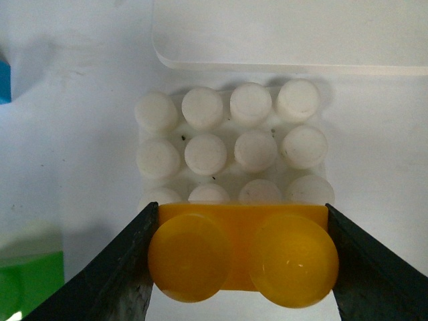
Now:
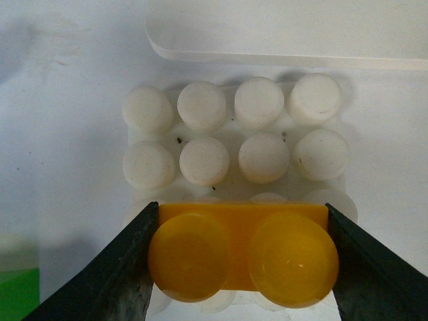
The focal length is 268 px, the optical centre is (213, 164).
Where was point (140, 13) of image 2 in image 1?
[146, 28]
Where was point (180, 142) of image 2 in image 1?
[184, 139]
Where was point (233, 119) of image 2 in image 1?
[229, 118]
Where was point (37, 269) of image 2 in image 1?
[60, 252]
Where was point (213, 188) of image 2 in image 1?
[213, 177]
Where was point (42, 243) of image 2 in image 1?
[65, 229]
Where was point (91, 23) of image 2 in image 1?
[104, 38]
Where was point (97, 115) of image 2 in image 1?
[111, 117]
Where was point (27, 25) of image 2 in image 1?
[48, 41]
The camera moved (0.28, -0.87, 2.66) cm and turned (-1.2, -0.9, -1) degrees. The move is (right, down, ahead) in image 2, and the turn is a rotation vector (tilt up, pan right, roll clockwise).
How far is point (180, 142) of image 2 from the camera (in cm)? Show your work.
Match in image 1: (184, 139)
Lens distortion: small
With the camera's turn undone = (184, 139) rotated by (1.2, 0.9, 1) degrees = (189, 133)
Disparity in x = 189 - 180 = 9 px, too small to triangulate
Depth ≈ 15.7 cm
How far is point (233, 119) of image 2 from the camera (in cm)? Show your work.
Match in image 1: (229, 118)
Lens distortion: small
With the camera's turn undone = (229, 118) rotated by (1.2, 0.9, 1) degrees = (234, 112)
Disparity in y = 112 - 119 = -7 px, too small to triangulate
Depth ≈ 15.7 cm
